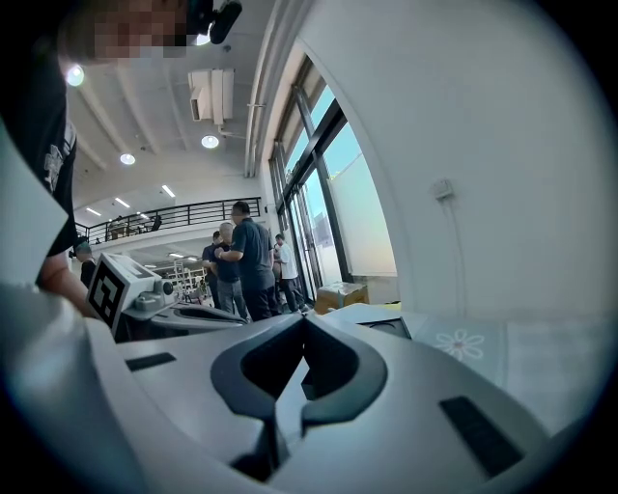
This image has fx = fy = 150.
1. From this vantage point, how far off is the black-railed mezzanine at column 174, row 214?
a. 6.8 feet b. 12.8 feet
b.
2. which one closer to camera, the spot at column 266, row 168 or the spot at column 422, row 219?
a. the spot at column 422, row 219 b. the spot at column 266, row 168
a.
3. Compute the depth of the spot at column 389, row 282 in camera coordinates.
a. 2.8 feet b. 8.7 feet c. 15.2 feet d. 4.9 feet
d.
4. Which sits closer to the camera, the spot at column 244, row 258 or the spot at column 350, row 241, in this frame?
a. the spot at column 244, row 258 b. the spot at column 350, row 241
a.
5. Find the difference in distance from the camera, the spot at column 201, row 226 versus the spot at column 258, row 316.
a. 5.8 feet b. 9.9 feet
b.
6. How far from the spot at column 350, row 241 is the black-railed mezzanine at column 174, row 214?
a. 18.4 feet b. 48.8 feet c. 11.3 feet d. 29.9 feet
a.
